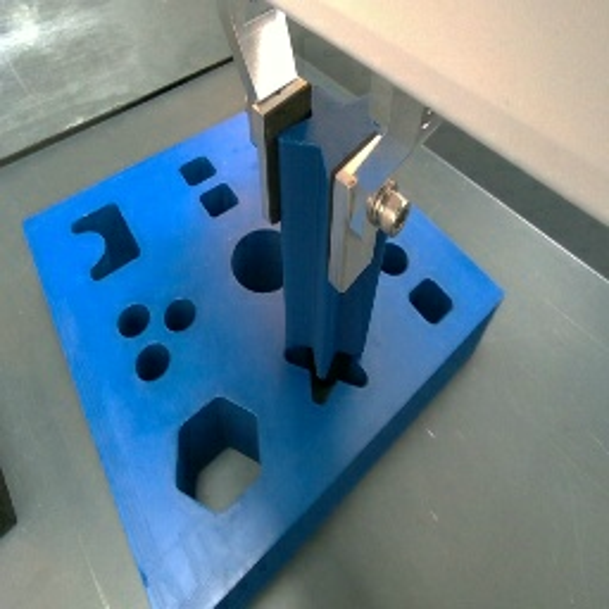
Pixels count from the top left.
(1) In the actual world, the point at x=424, y=386 is how far from the point at x=196, y=436 in centimeters?
Solution: 12.7 centimeters.
(2) Compute the depth of the point at x=424, y=386 in camera coordinates. (in centimeters)
Solution: 20.5 centimeters.
(3) Could you estimate how far the point at x=196, y=436 is from the camera in centimeters?
Solution: 19.9 centimeters.
(4) Say whether the point at x=32, y=548 is located less than 48 centimeters from the camera that shot this. Answer yes or no.
Solution: Yes.
(5) What's the distance to the point at x=112, y=524 from the camera position in centimeters?
Solution: 20.7 centimeters.
(6) I'd like to know the distance between the point at x=32, y=548 and the point at x=234, y=350. (in centimeters)
Solution: 13.6 centimeters.
(7) How far into the scene is the point at x=44, y=222, counting from the camera in centimeters?
Solution: 25.0 centimeters.
(8) Which one's nearer, the point at x=103, y=265 or the point at x=234, y=350?
Solution: The point at x=234, y=350.
